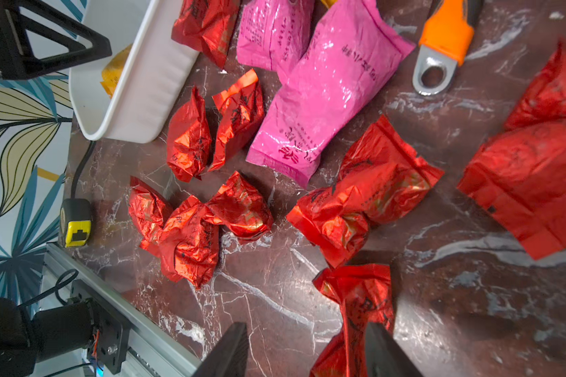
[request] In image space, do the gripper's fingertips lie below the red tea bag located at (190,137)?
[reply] Yes
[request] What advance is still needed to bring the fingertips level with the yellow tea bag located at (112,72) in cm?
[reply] 25.6 cm
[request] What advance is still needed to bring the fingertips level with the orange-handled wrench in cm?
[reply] 10.3 cm
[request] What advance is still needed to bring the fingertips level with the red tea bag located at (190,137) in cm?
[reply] 17.5 cm
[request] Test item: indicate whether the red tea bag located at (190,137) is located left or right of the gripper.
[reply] Left
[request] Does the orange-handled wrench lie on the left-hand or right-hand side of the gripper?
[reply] Right
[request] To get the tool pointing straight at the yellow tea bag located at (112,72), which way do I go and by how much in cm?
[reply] Left 23.9 cm; up 9.5 cm
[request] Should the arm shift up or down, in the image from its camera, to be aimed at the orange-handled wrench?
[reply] Up
